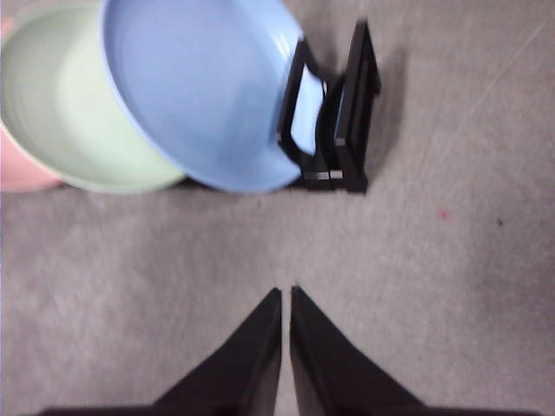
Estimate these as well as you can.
range to the blue plate located at [199, 67] from gripper tips = 250mm
the pale green plate located at [62, 114] lateral position vs fingertips = left: 200mm
the pale green plate located at [62, 114] axial distance ahead of gripper = 257mm
